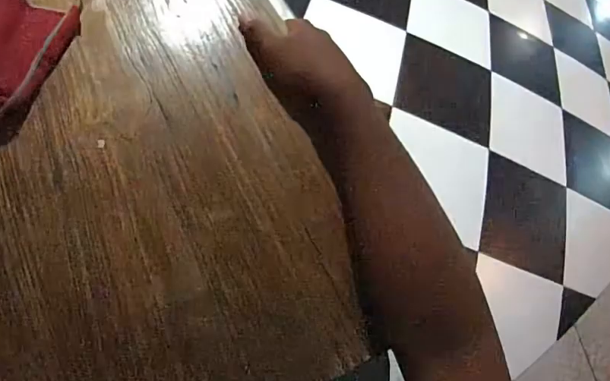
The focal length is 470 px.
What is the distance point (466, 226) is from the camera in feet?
4.268

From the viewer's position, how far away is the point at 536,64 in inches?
72.04

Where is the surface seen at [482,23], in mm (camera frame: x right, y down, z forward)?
(791, -666, 1801)

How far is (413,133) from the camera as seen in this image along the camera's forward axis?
4.665 feet

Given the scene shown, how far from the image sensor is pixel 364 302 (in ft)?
1.311

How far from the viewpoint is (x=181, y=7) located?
19.29 inches

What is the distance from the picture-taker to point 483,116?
1590mm

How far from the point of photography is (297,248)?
1.340 feet

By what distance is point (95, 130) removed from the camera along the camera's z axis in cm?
40.2

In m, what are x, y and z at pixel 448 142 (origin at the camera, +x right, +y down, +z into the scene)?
(0.465, -0.139, 1.449)

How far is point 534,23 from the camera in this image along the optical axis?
184.3 centimetres

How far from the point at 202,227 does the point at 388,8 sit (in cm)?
154.0

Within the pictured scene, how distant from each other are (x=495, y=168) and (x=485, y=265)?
0.425 metres

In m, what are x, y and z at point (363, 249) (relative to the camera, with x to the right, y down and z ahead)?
(0.054, 0.054, 0.418)
